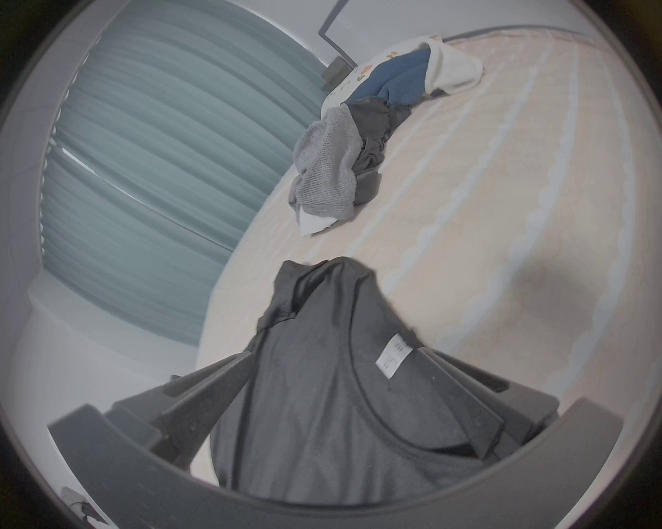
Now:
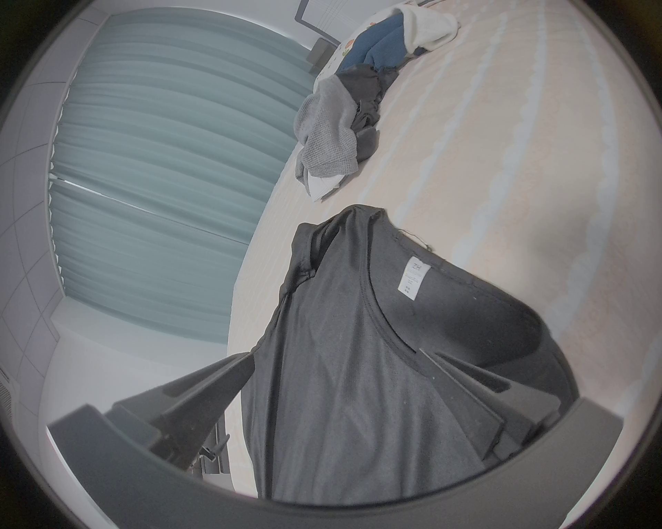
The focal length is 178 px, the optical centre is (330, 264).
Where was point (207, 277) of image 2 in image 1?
[186, 277]
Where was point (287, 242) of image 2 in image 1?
[270, 269]
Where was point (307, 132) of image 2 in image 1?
[305, 164]
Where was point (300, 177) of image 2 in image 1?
[292, 203]
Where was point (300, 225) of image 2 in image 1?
[285, 262]
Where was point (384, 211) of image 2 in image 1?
[373, 273]
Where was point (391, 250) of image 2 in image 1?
[376, 319]
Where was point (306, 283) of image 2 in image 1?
[284, 323]
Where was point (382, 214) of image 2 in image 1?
[371, 277]
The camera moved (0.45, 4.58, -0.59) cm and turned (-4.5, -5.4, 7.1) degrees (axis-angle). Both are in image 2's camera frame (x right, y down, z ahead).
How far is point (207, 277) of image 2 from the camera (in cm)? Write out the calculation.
In image 1: (186, 277)
Lens distortion: too large to triangulate
Depth ≈ 158.1 cm
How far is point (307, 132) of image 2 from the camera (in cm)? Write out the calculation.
In image 1: (305, 164)
Lens distortion: too large to triangulate
Depth ≈ 25.0 cm
